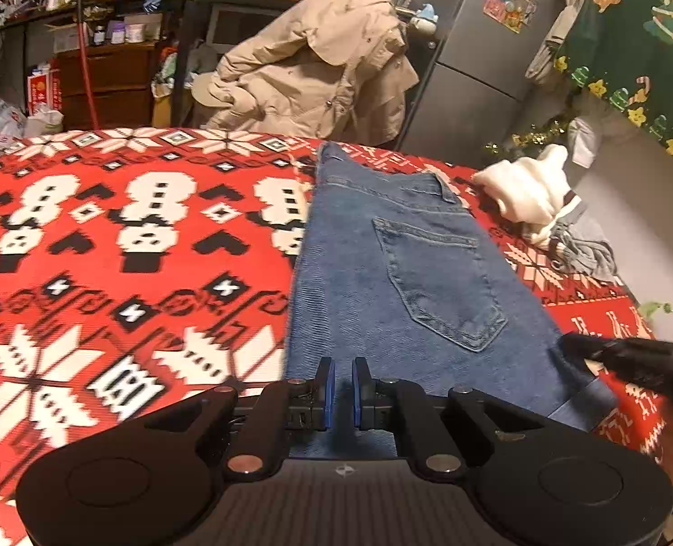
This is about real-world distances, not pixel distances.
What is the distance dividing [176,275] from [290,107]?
63.2 centimetres

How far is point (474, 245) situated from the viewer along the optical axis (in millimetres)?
331

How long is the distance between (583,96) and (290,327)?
1.467m

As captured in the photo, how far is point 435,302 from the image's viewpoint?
0.847 feet

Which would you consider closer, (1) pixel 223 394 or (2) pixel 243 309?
(1) pixel 223 394

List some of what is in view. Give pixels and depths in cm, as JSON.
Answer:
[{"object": "grey fridge", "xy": [473, 64], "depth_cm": 113.1}, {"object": "beige coat", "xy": [315, 68], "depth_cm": 70.5}, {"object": "red patterned blanket", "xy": [121, 253], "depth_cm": 22.6}]

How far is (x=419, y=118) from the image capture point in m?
1.327

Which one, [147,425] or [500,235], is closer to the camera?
[147,425]

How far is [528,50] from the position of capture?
3.487 ft

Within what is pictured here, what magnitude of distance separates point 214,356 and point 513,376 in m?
0.222

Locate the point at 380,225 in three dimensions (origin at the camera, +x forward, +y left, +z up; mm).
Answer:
(294, -39, 42)

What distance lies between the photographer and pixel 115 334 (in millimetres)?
179

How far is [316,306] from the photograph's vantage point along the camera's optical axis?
0.220 metres

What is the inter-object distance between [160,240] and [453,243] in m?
0.270

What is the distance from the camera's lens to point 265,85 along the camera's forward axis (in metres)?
0.711

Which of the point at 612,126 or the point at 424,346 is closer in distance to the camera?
the point at 424,346

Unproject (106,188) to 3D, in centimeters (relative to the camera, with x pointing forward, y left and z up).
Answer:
(27.4, 23.2, 8.8)

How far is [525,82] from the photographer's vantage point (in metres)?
1.188
